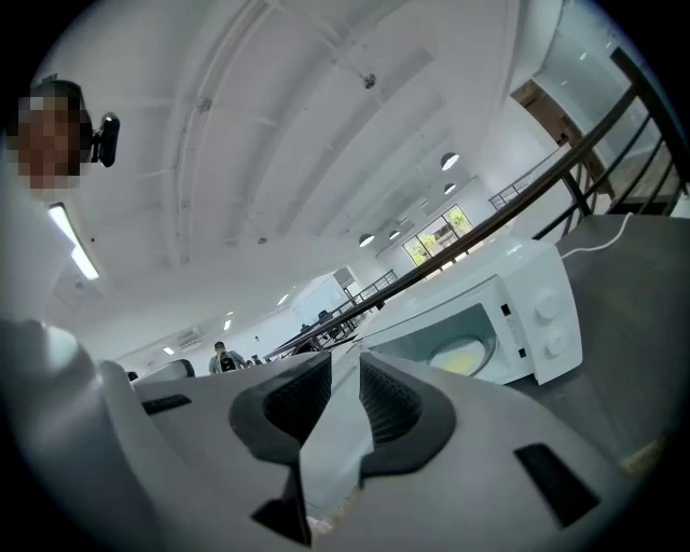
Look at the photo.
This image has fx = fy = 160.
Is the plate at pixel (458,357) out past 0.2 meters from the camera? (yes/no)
yes

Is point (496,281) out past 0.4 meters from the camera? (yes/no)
no

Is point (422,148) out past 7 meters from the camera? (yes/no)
no

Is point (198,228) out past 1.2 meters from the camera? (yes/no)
yes

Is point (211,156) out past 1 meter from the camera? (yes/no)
yes

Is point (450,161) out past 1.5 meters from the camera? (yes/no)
yes

